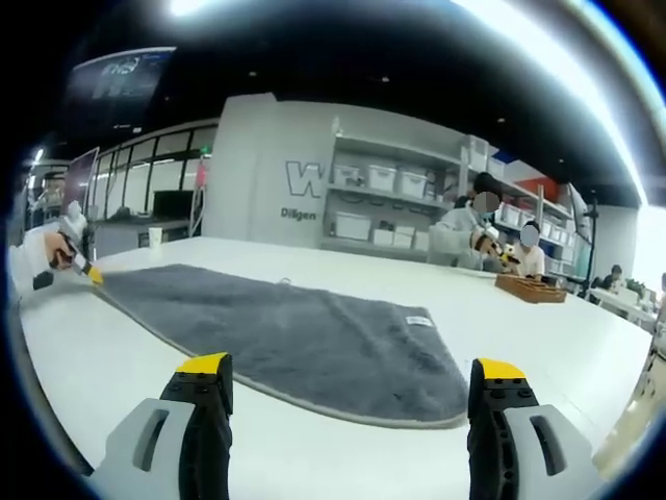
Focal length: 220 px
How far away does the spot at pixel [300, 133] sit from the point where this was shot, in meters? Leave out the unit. 2.5
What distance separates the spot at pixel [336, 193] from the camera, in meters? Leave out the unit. 2.7
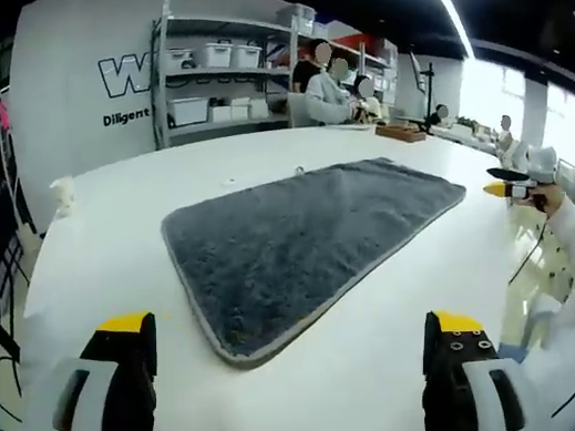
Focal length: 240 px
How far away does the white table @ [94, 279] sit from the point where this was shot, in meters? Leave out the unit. 0.2
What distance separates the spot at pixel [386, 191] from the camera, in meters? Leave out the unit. 0.5
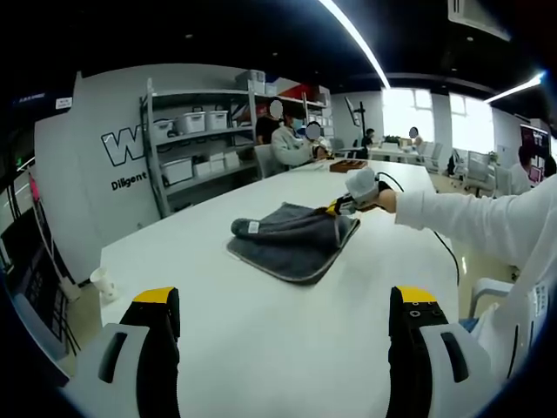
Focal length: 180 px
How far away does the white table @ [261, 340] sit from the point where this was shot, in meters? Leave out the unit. 0.3
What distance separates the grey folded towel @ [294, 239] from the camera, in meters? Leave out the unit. 0.5
